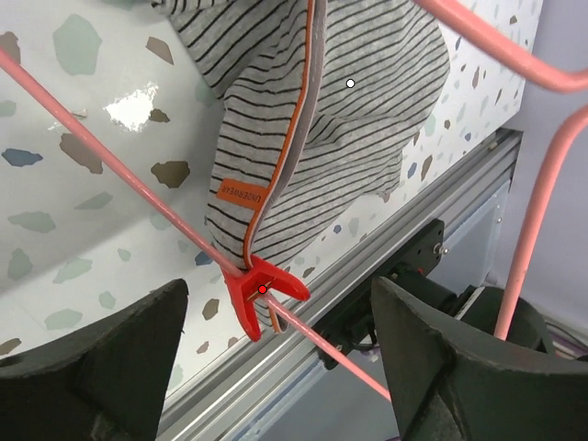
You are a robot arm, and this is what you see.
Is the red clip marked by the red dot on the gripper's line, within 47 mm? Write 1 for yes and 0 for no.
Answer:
1
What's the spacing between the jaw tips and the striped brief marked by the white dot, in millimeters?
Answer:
My estimate: 133 mm.
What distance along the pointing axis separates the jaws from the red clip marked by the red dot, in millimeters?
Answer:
7 mm in the pointing direction.
